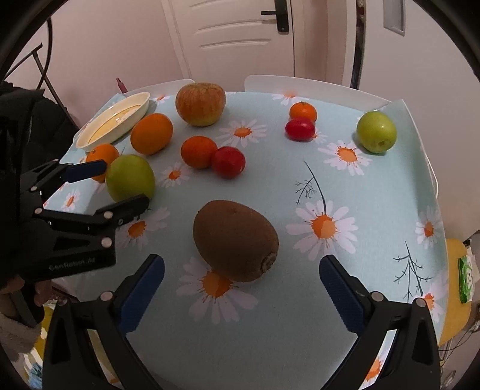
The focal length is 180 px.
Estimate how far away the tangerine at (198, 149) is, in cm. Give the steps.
True span: about 3.5 cm
Edge pixels: (191, 167), (204, 136)
Apparent span = sqrt((204 - 191)^2 + (167 - 136)^2) = 34 px
Distance = focal length * true span / apparent span = 180 * 3.5 / 34 = 18.5 cm
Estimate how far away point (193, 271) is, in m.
0.134
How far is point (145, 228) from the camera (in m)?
0.161
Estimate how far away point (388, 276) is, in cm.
10.4
